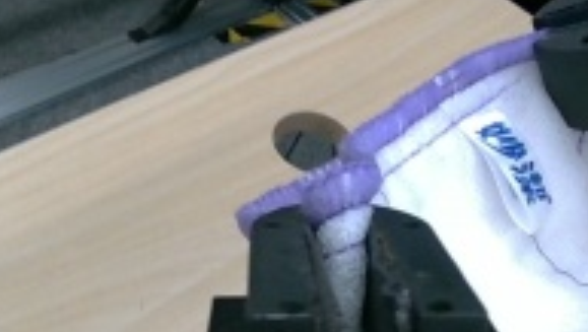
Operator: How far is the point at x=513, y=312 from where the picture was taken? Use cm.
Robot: Looking through the camera, the point at x=513, y=312 is about 12.6 cm away.
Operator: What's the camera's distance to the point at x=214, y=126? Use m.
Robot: The depth of the point at x=214, y=126 is 0.378 m.
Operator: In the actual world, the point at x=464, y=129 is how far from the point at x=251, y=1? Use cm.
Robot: The Euclidean distance from the point at x=464, y=129 to the point at x=251, y=1 measures 141.4 cm.
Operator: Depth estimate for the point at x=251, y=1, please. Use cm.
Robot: From the viewpoint of this photo, the point at x=251, y=1 is 149.4 cm away.
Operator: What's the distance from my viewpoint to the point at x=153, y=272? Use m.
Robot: The point at x=153, y=272 has a depth from the camera of 0.307 m.
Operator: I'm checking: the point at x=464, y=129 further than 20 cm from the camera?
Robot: no
